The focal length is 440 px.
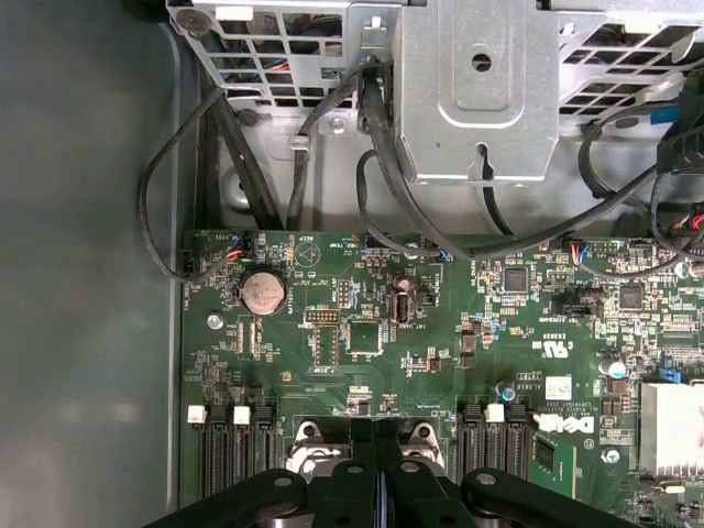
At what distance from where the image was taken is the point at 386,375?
0.697 feet

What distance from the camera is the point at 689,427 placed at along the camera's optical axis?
0.20m

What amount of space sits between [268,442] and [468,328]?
4.37 inches

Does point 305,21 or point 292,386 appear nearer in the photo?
point 305,21

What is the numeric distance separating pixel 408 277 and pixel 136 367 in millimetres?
124

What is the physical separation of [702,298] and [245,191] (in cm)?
23.5

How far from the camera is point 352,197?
0.23 meters

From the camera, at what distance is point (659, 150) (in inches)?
6.69

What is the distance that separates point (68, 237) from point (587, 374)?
0.744 feet

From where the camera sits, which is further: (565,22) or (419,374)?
(419,374)

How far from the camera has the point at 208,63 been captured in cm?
17.3

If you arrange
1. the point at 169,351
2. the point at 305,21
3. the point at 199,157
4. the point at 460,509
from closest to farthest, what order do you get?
the point at 460,509, the point at 305,21, the point at 169,351, the point at 199,157

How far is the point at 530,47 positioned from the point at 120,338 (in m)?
0.17

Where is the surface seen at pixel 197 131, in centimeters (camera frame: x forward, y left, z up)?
(22.2, 7.7, 7.0)

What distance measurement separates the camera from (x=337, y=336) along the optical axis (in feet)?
0.70

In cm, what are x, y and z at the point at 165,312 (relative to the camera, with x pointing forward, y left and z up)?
(19.8, 8.3, -2.0)

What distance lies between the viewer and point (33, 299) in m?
0.11

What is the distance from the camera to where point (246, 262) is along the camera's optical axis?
0.695ft

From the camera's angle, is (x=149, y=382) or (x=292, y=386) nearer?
(x=149, y=382)

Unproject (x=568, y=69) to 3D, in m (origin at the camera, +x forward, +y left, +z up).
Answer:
(0.173, -0.087, 0.080)

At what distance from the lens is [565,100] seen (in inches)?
8.02

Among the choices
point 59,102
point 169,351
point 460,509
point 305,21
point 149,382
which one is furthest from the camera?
point 169,351
